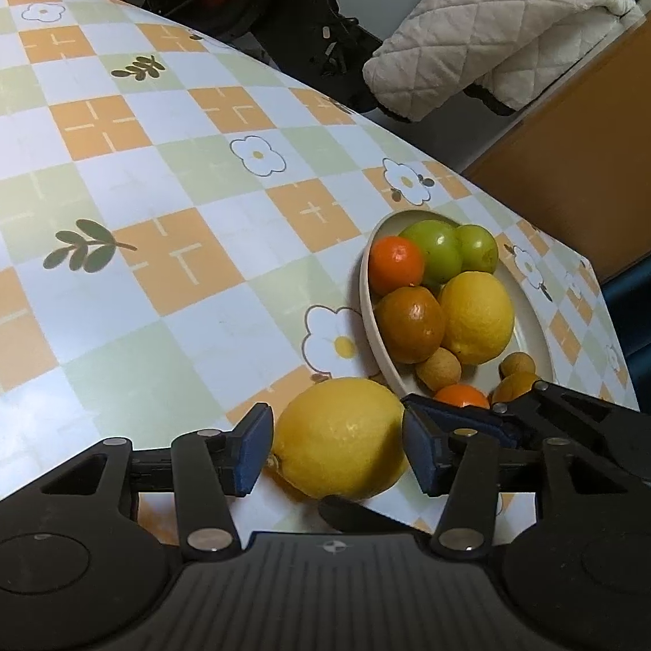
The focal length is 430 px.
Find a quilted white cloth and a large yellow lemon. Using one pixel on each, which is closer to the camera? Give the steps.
Quilted white cloth: at (517, 7), depth ≈ 53.5 cm
Large yellow lemon: at (340, 432), depth ≈ 16.0 cm
Comparison: 16.0 < 53.5
Closer to the camera: large yellow lemon
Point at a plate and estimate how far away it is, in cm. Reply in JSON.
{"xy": [527, 340], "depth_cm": 34.5}
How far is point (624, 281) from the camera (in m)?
0.635
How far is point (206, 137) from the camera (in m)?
0.267
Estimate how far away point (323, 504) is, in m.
0.158
